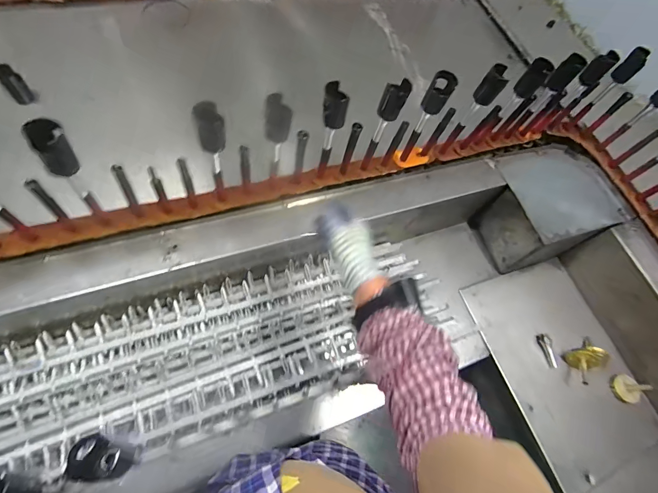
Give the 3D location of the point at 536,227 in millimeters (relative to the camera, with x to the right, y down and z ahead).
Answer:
(490, -45, 837)

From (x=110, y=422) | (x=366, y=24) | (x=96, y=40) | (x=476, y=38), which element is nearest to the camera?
(x=110, y=422)

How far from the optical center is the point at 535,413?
0.823 m

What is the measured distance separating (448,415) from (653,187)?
86.4 cm

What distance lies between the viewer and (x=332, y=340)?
0.747 m

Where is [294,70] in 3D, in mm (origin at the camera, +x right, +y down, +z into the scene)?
(-95, -490, 985)

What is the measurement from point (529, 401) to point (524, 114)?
680mm

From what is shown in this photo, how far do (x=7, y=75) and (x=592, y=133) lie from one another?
130.4 cm

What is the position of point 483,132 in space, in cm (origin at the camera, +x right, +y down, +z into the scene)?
(35.9, -26.4, 82.6)

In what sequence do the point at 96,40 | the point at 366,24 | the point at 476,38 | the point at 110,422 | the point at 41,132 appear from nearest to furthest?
the point at 41,132 → the point at 110,422 → the point at 96,40 → the point at 366,24 → the point at 476,38

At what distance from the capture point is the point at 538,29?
116.9 cm

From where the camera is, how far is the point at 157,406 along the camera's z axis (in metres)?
0.643

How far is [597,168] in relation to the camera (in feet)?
3.054

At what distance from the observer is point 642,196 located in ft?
2.851

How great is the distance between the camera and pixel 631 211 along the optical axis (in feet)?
2.909

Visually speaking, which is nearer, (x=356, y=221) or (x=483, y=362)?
(x=356, y=221)

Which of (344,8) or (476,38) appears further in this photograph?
(476,38)

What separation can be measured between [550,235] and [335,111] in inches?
23.37

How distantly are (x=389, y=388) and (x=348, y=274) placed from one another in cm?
15.2

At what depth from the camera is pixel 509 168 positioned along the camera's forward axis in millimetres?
871

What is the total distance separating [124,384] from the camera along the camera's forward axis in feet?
2.133

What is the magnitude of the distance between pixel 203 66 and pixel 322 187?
1.607 ft

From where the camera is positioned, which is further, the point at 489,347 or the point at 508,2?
the point at 508,2
